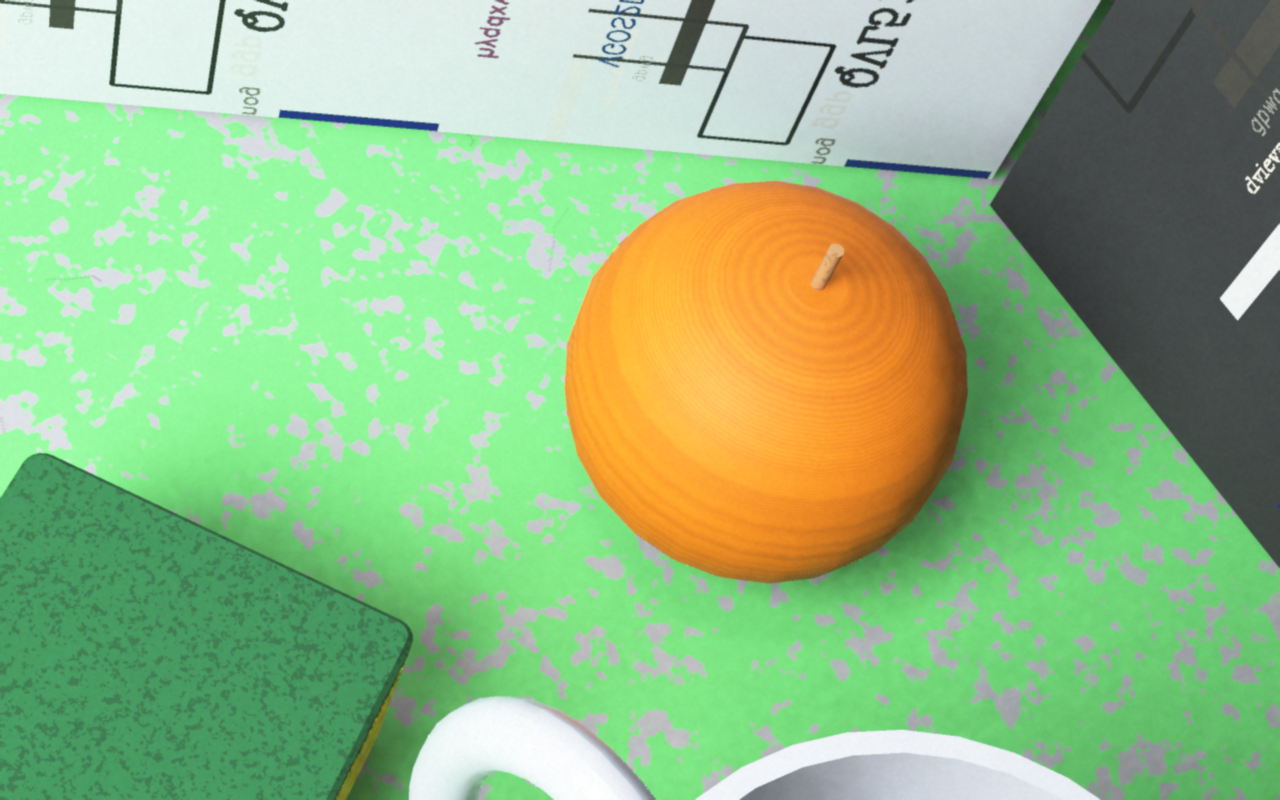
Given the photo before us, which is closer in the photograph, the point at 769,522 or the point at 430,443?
the point at 769,522

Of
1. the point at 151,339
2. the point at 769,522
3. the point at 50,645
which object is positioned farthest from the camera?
the point at 151,339

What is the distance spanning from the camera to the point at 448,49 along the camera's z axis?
0.470 metres

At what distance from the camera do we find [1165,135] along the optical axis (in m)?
0.463

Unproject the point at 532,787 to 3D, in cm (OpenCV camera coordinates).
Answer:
(-1.8, 6.5, 43.1)

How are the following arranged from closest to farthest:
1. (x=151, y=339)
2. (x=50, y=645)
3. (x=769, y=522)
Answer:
(x=50, y=645) → (x=769, y=522) → (x=151, y=339)

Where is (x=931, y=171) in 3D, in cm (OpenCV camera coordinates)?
(5.8, -4.6, 51.4)

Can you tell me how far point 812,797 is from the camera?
330 millimetres

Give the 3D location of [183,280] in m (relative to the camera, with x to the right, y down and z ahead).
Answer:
(-0.082, -0.022, 0.464)

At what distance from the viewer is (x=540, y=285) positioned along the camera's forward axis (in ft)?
1.579

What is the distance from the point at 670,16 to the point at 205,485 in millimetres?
118

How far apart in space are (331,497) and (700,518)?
0.070 metres

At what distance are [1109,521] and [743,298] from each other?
0.353ft

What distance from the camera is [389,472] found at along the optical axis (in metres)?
0.455

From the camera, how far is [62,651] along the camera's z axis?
38.2cm

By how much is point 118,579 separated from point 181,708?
2.3 cm

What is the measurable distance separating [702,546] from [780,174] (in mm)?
107

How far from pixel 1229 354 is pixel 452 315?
0.143 m

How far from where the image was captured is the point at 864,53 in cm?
47.9

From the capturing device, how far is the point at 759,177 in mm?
506

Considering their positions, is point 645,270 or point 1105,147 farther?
point 1105,147

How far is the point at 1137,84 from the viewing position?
0.464 metres
